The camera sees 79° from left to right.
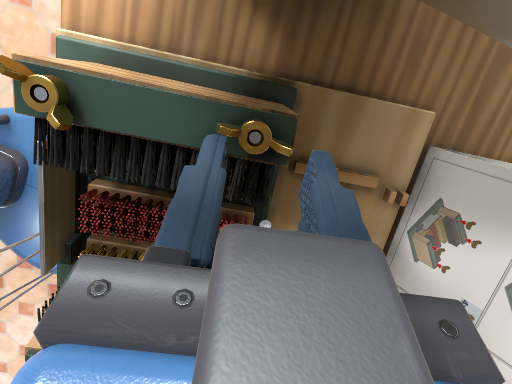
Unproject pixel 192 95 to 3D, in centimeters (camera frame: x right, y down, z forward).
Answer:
(-3.4, -5.1, 16.3)

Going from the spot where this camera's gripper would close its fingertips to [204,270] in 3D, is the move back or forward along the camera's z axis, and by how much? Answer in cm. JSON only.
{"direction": "back", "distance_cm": 8.4}

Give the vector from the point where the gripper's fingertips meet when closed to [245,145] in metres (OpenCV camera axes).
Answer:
(-0.010, -0.010, -0.002)

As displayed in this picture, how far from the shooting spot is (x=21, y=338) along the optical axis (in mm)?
1431

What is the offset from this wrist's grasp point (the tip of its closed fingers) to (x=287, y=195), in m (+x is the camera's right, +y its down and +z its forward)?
(0.025, 0.016, 0.133)

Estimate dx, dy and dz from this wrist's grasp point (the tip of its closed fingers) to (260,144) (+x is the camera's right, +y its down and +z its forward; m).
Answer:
(-0.002, -0.011, -0.001)

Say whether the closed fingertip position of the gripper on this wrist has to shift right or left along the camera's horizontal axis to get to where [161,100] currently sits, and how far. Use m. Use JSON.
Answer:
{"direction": "left", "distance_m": 0.053}

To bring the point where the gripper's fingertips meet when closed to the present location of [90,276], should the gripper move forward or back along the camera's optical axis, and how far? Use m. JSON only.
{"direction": "back", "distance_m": 0.090}

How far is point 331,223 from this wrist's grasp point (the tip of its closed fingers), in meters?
0.058

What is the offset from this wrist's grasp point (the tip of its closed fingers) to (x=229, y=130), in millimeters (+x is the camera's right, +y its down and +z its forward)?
(-17, -16, -13)

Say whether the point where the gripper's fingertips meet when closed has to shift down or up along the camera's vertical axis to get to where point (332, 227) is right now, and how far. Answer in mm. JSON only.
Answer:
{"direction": "down", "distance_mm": 26}

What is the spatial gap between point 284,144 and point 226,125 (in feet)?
0.098

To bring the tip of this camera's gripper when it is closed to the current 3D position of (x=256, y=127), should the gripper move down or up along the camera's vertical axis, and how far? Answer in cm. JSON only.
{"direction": "up", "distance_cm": 1.9}

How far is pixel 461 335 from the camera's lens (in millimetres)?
71

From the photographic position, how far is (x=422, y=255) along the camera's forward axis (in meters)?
0.299

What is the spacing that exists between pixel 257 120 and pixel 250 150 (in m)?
0.015

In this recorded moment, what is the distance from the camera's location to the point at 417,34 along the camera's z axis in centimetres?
26.4

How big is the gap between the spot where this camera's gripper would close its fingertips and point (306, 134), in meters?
0.126

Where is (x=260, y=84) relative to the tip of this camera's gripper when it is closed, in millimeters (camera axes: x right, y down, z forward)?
(-1, -73, 89)
